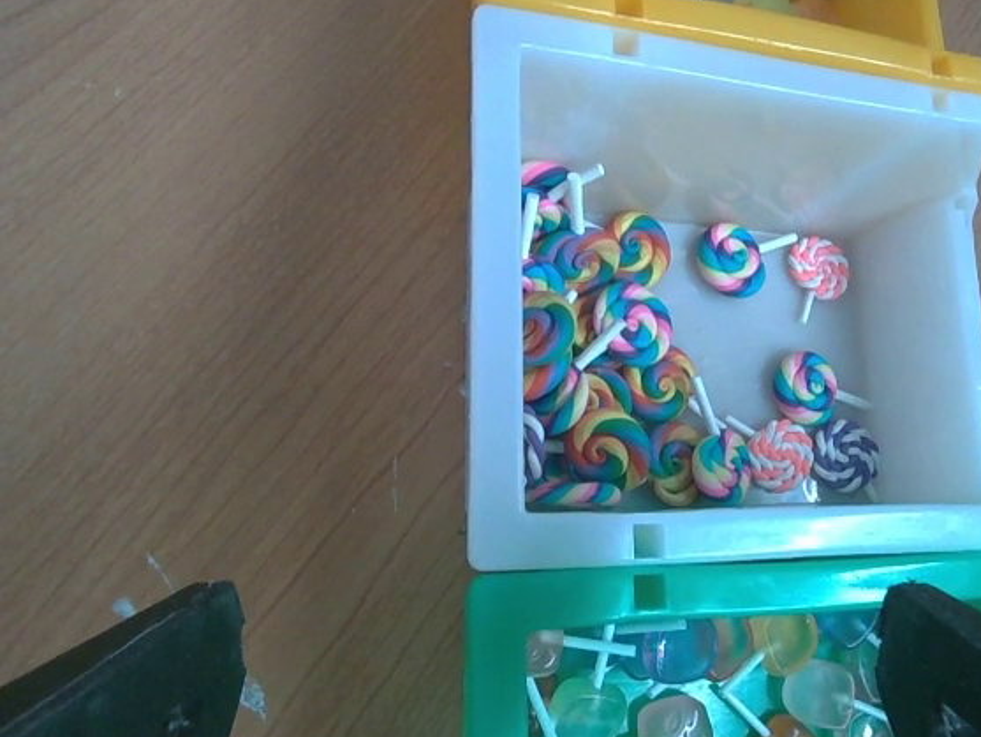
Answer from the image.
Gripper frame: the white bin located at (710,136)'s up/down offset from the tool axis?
Up by 5.2 cm.
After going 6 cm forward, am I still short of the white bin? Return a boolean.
True
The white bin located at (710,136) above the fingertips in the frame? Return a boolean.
True.
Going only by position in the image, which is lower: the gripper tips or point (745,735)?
Point (745,735).
